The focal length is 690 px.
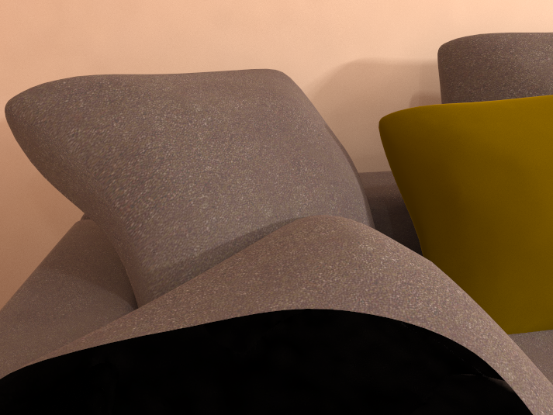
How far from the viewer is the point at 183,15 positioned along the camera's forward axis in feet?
6.30

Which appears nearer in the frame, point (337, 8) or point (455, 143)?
point (455, 143)

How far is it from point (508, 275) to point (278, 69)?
933 millimetres

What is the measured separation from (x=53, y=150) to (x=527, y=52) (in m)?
1.09

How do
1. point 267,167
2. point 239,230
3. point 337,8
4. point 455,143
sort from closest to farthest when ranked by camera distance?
point 239,230 → point 267,167 → point 455,143 → point 337,8

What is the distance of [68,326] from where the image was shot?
3.56 ft

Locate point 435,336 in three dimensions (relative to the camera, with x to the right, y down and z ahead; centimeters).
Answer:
(28, 23, 124)

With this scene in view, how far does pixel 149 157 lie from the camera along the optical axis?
45.4 inches

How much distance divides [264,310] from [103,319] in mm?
354

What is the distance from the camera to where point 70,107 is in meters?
1.18

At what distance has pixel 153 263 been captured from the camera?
112cm

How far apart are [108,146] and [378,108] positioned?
1.03m

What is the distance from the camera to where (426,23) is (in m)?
1.92

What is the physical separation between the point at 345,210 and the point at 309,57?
0.73 meters

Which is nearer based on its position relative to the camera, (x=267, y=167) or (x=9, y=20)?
(x=267, y=167)

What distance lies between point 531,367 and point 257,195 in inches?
20.5

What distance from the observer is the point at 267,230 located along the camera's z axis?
3.92 ft

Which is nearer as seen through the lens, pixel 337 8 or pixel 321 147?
pixel 321 147

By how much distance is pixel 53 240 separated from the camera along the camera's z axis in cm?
214

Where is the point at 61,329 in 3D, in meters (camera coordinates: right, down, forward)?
(-0.34, 0.19, 1.08)

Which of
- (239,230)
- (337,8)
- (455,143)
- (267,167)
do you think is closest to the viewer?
(239,230)

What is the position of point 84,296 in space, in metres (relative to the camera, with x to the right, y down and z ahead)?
(-0.34, 0.16, 1.19)

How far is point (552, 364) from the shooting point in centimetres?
122
